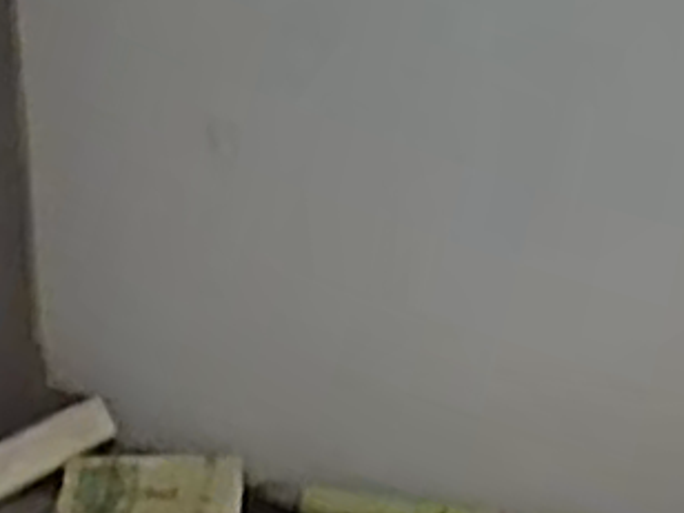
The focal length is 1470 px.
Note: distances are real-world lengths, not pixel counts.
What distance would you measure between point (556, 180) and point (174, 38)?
226mm

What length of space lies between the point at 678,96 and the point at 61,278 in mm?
325

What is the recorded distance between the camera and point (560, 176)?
27.98 inches

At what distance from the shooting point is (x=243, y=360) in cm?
61.3

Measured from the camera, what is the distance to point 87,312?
1.873 feet

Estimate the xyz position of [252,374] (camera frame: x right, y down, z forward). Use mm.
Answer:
(-37, 49, 615)

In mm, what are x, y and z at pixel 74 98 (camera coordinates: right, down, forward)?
(-98, -58, 538)

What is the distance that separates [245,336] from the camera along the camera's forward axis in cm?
61.5

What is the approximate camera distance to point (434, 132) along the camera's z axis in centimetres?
68.1

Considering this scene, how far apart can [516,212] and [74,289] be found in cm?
23.5

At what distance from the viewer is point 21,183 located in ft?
1.726

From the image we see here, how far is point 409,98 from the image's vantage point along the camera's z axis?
67.4cm

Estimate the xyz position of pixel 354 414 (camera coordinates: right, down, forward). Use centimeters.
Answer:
(0.5, 6.9, 65.4)

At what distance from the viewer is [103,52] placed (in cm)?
54.6

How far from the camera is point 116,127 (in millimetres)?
553
